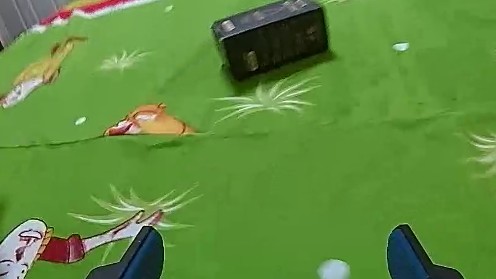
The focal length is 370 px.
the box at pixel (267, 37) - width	5 centimeters.
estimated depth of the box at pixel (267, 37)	27 centimeters.
